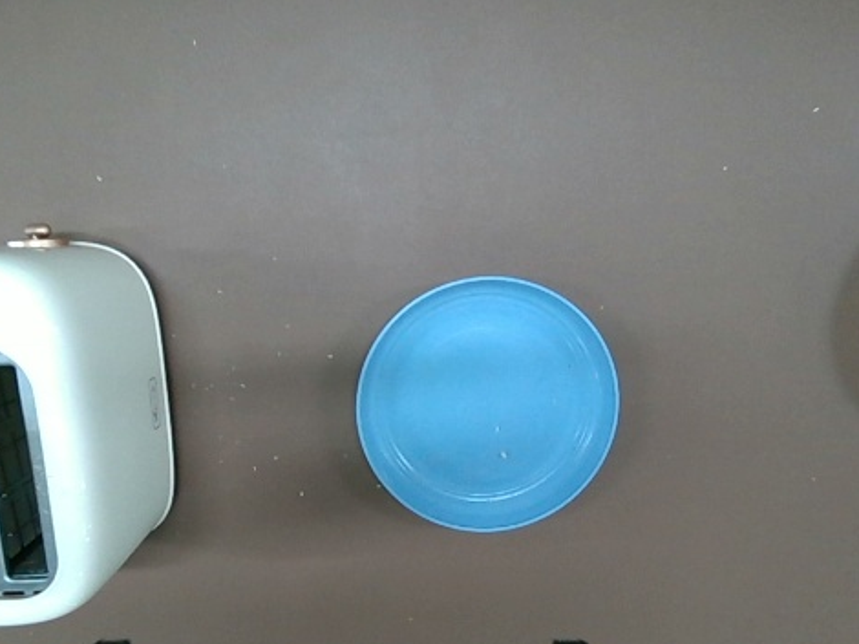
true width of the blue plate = 19.8 cm
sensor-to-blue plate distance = 55.1 cm
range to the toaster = 38.8 cm
